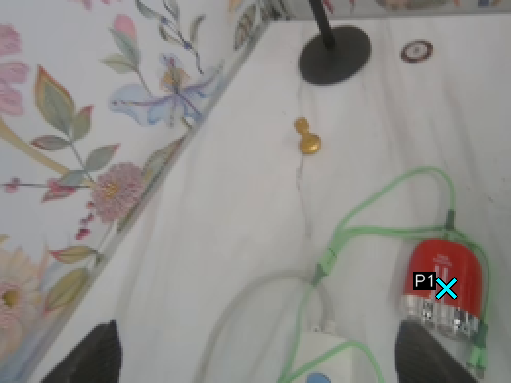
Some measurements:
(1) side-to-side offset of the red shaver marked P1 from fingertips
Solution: 14.9cm to the right
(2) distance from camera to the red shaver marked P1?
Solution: approx. 28.3cm
